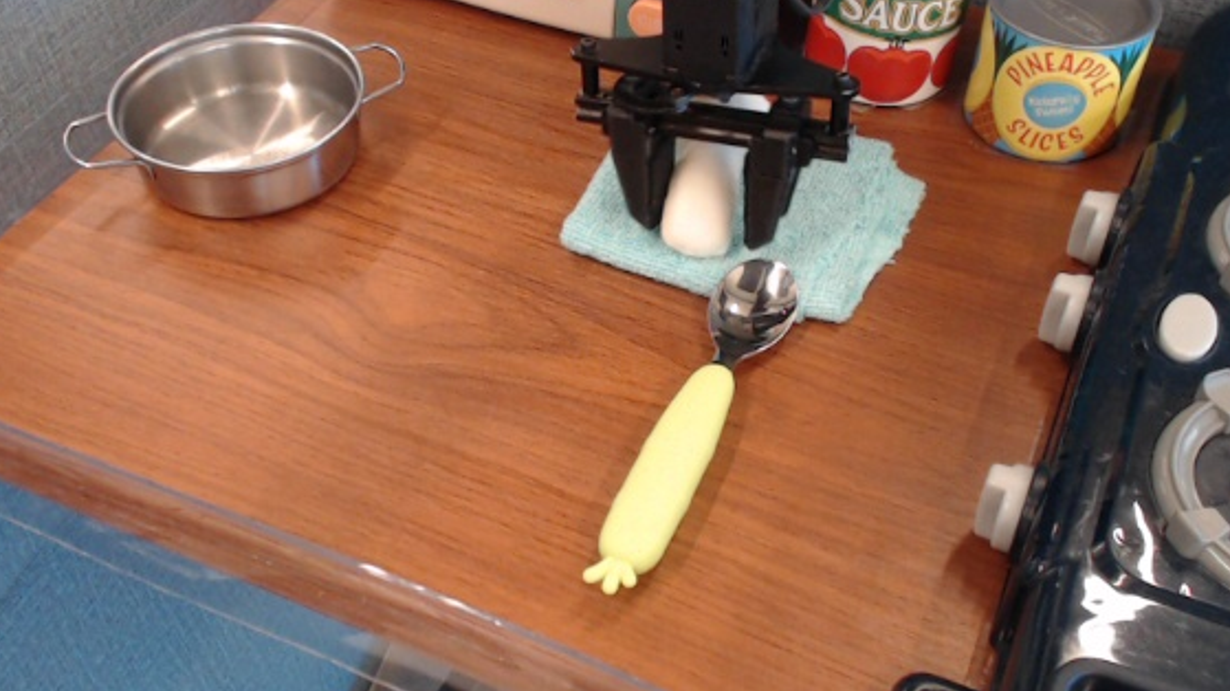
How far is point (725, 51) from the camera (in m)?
0.444
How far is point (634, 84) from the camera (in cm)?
47.4
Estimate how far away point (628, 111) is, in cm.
47.1
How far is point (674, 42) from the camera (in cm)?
44.9
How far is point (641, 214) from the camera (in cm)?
49.9
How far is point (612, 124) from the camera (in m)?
0.476
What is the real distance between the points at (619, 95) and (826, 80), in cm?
7.4
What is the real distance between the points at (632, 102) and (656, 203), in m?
0.046
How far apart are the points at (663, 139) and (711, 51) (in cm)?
5.7
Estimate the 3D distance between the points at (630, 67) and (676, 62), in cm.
1.9
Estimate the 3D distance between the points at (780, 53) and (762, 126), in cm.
2.6
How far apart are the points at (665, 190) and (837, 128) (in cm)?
8.0
